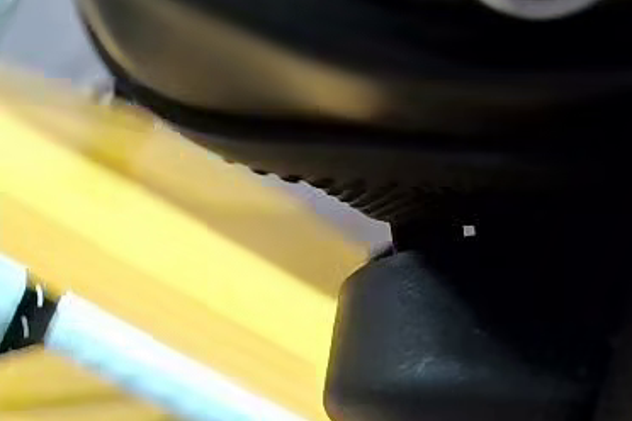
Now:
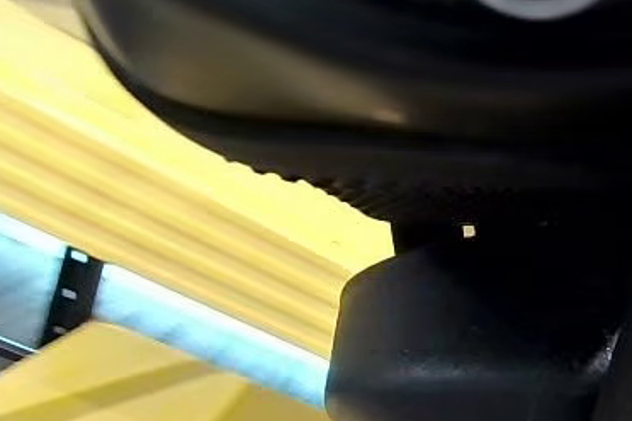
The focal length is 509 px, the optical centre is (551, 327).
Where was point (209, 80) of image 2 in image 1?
on the gripper
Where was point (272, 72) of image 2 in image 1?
on the gripper
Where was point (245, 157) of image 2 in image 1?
on the gripper
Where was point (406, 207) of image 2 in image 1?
on the gripper
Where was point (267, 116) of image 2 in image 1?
on the gripper
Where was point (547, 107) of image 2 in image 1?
on the gripper
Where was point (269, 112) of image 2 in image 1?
on the gripper
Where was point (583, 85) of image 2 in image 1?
on the gripper
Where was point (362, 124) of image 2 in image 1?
on the gripper
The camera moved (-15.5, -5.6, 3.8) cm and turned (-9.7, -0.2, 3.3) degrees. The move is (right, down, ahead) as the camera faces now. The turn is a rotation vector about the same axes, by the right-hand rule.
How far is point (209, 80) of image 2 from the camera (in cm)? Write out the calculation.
Match in image 1: it moves with the camera, so can't triangulate
Depth by eye: about 5.5 cm
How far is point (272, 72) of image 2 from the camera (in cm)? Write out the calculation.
Match in image 1: it moves with the camera, so can't triangulate
Depth by eye: about 5.3 cm
